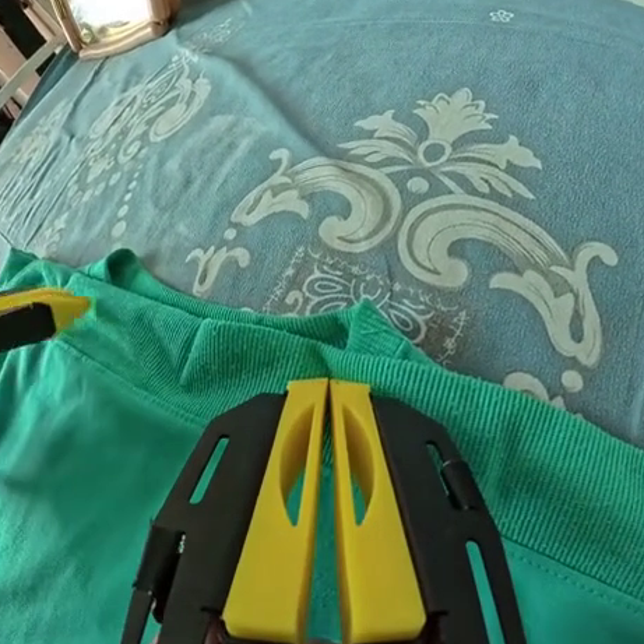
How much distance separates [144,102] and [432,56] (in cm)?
37.8

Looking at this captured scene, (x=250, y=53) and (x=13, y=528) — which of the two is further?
(x=250, y=53)

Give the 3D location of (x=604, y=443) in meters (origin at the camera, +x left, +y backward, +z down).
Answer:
(-0.121, -0.136, 0.047)

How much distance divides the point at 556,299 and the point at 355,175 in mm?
157

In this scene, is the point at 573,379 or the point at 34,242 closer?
the point at 573,379

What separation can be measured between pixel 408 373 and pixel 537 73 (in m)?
0.281

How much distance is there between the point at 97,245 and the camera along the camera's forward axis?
0.358 m

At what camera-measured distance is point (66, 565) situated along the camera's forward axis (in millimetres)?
199

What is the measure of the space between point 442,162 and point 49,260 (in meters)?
0.415

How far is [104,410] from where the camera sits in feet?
0.787

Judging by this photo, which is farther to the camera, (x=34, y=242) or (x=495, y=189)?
(x=34, y=242)

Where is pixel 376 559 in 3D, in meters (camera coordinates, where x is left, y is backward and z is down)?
(-0.010, -0.062, 0.043)

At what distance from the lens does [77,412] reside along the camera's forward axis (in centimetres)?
24.9

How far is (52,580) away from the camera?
0.649 ft

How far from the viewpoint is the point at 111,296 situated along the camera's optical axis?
10.94 inches

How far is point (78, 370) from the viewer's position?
0.264 metres

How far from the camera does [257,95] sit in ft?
1.186
